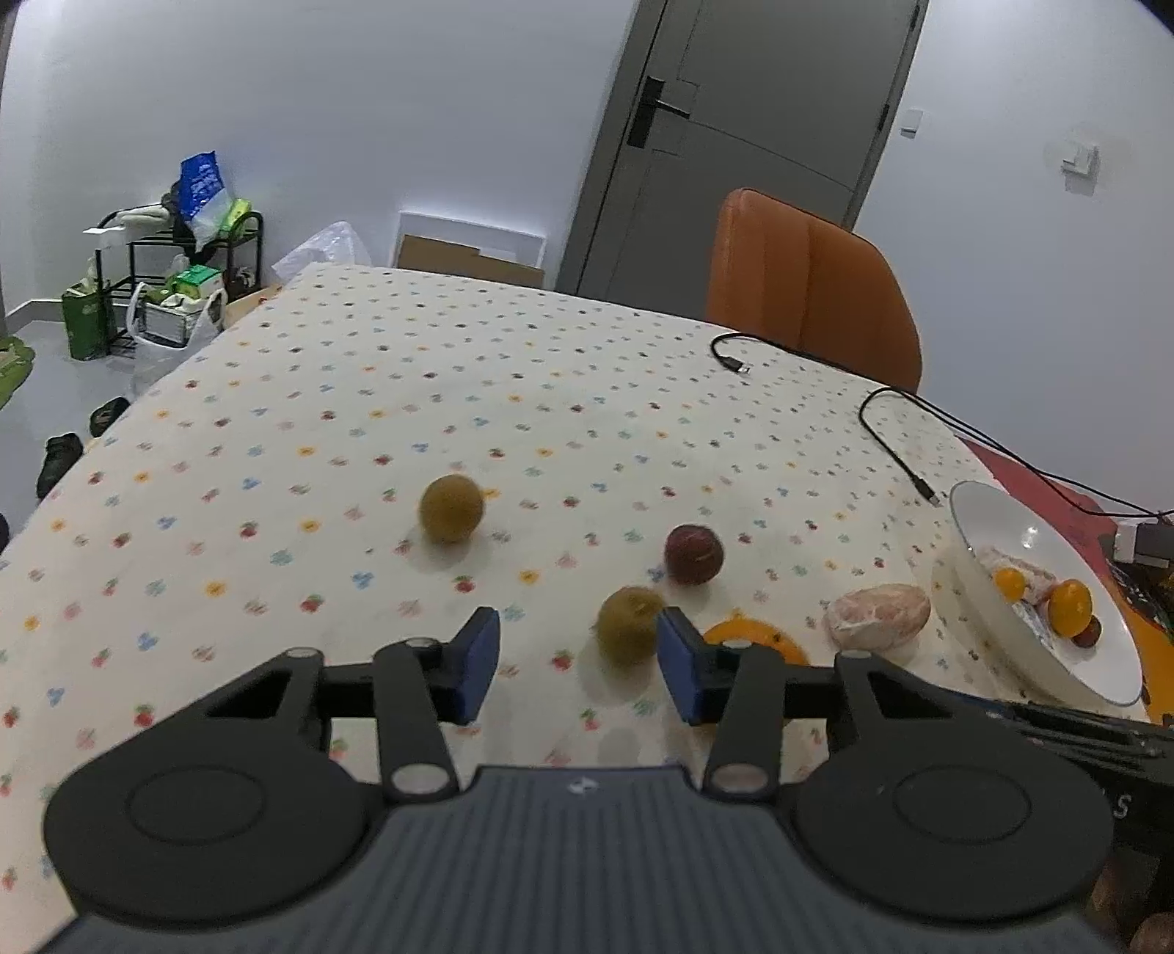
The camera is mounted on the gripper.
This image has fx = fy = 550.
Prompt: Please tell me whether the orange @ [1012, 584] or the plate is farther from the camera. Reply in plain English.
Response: the plate

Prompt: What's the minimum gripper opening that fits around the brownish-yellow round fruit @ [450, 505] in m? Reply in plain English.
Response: Around 0.025 m, I'd say.

